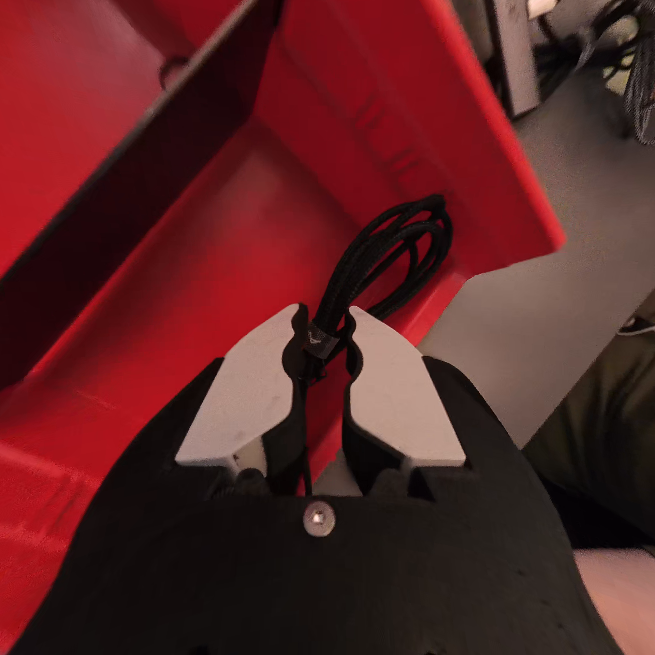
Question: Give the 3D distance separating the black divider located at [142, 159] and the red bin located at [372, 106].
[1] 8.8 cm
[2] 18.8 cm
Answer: 1

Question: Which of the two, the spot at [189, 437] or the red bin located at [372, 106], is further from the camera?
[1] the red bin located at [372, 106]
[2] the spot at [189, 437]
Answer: 1

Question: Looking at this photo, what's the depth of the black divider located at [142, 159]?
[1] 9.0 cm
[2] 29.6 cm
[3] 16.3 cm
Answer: 1

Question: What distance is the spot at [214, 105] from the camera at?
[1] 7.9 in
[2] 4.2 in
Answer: 2

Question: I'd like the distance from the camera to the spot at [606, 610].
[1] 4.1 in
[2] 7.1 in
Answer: 2

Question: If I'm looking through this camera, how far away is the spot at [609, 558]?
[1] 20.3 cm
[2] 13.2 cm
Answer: 1

